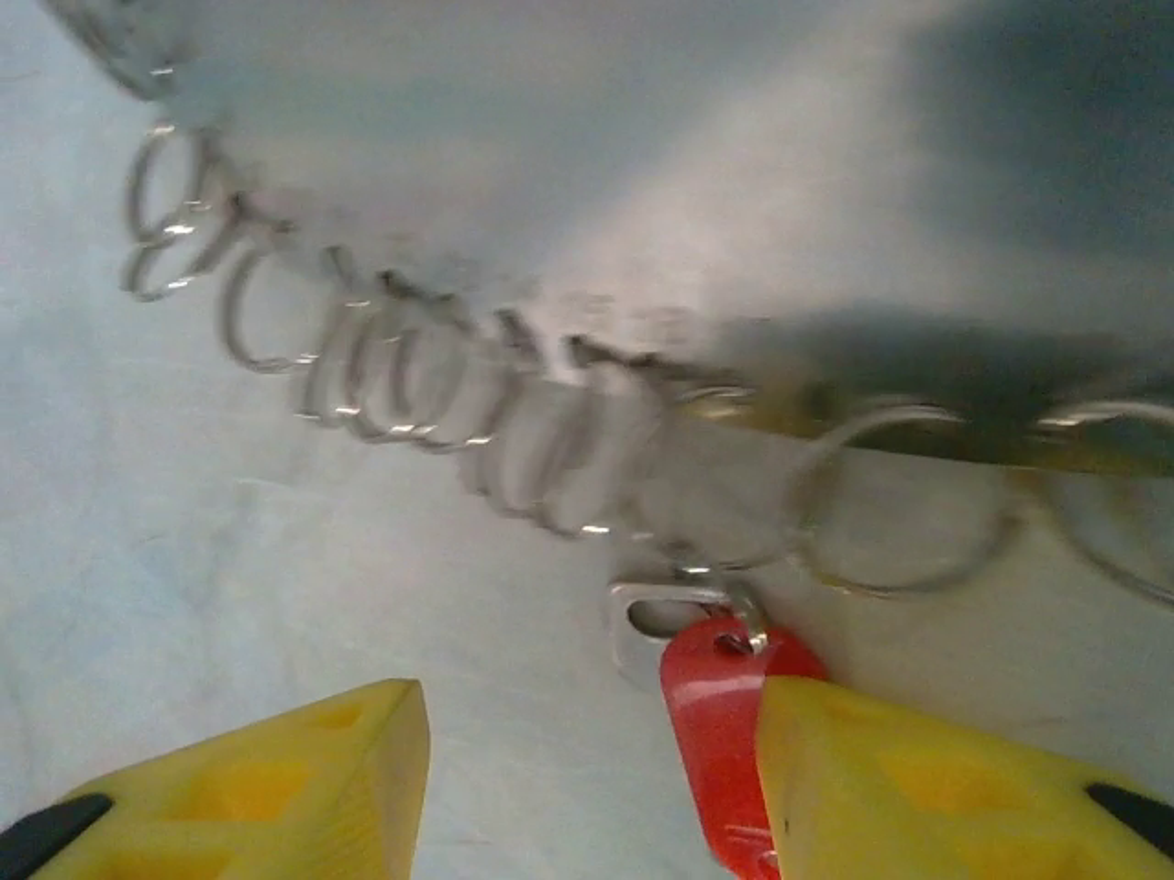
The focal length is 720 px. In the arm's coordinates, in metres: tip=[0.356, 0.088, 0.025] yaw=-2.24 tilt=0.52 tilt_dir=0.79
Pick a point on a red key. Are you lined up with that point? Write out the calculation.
Red key: pixel (719, 743)
Where the gripper would land: (639, 649)
Error right in the picture ≈ 0.013 m
Error up in the picture ≈ -0.007 m
Picture right, in the arm's axes = (cos(yaw), sin(yaw)) = (cos(-2.24), sin(-2.24)) = (-0.620, -0.784)
Picture up, in the arm's axes = (-sin(yaw), cos(yaw)) = (0.784, -0.620)
Move = error right * picture right + error up * picture up = 0.013 * (-0.620, -0.784) + (-0.007) * (0.784, -0.620) = (-0.014, -0.006) m
New position = tip + move = (0.356, 0.088) + (-0.014, -0.006) = (0.342, 0.082) m
Length of the move = sqrt((-0.014)^2 + (-0.006)^2) = 0.015 m
Lined up (within 0.02 m)? 0.015 < 0.02, so yes
